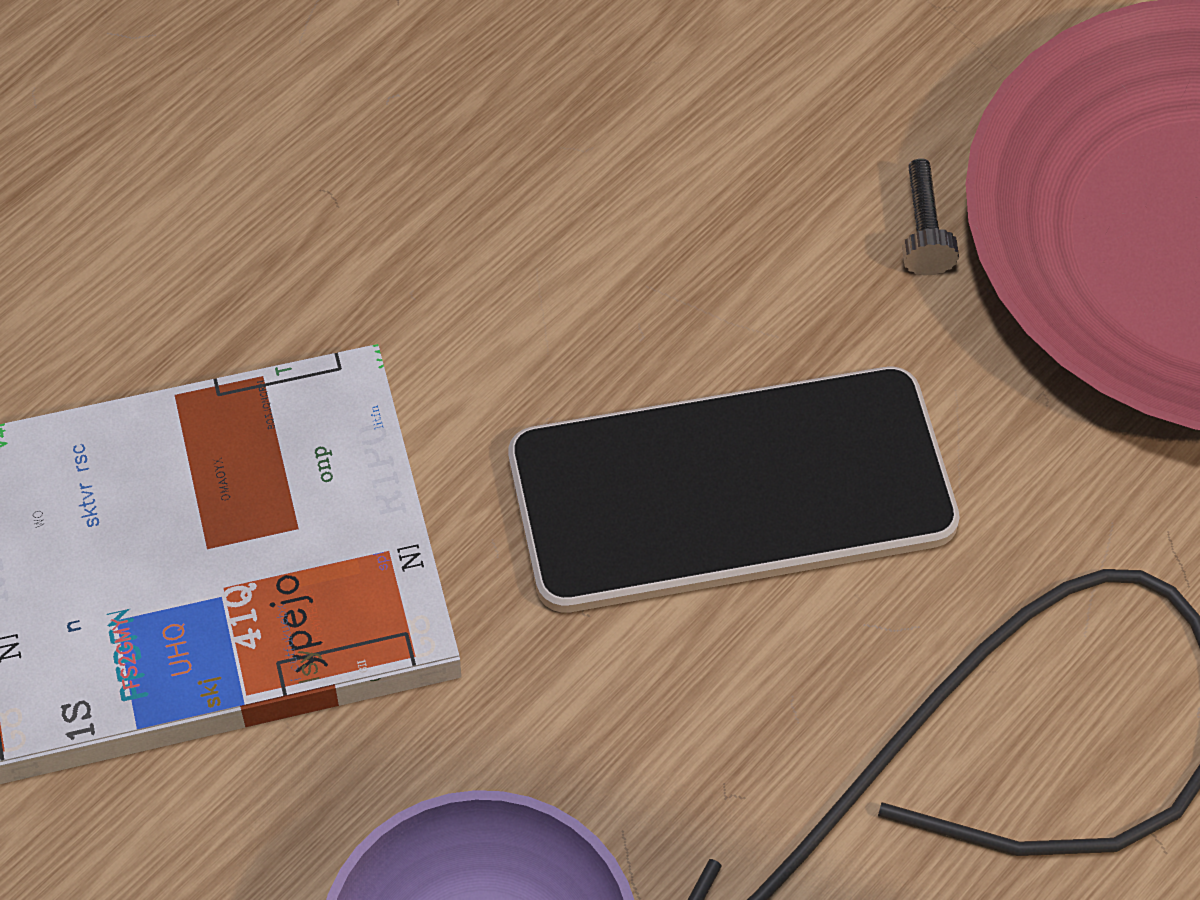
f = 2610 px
Looking at this photo, what's the depth of the bolt near column 928, row 238? I need it in inches.
35.3 in.
What's the range from the camera to the phone near column 730, row 488? I need it in inches.
33.8 in.
Could you estimate how far the spot at column 883, row 187 is from the camera? I need it in inches.
36.7 in.
From this vantage point, how far off is the spot at column 1129, row 213? I need it in inches.
36.3 in.
How far away from the viewer does the spot at column 1183, row 301 sit? I need it in inches.
35.6 in.
Can you tell how far the spot at column 566, row 87 is from the camera? I need it in inches.
37.5 in.
Depth of the spot at column 651, row 499 from the viewer? I need it in inches.
33.7 in.
